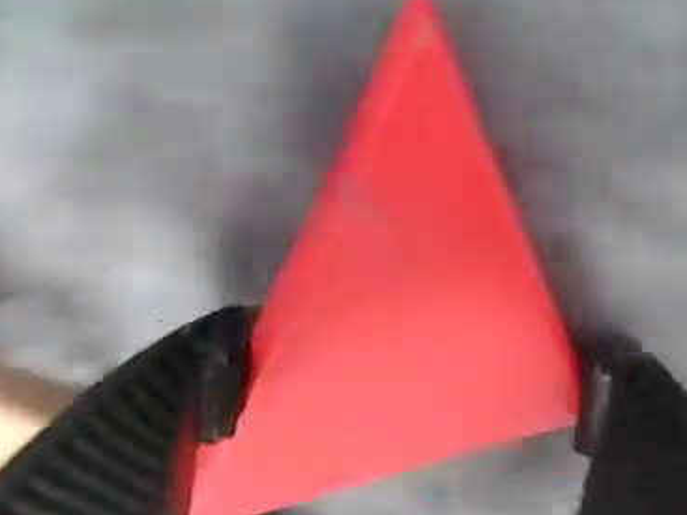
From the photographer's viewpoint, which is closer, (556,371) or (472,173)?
(472,173)

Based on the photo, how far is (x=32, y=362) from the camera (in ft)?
0.417

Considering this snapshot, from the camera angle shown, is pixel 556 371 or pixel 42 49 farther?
pixel 556 371

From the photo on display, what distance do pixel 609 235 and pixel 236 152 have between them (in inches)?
1.79

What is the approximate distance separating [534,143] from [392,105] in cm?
1.9

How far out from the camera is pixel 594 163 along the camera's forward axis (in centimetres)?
9.7

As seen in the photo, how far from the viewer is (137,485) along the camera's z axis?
90 mm

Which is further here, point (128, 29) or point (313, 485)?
point (313, 485)

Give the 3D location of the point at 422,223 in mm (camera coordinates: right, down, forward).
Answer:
(9, -4, 95)

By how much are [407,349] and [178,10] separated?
0.050 metres

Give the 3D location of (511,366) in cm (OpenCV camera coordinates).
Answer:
(2.1, 1.4, 11.1)

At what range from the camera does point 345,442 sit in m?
0.121

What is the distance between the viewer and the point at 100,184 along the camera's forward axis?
0.102m

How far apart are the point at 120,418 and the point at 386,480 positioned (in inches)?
2.31

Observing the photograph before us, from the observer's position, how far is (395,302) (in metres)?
0.104

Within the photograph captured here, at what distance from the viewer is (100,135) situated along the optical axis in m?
0.097

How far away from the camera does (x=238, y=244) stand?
0.356ft

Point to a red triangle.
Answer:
(416, 259)
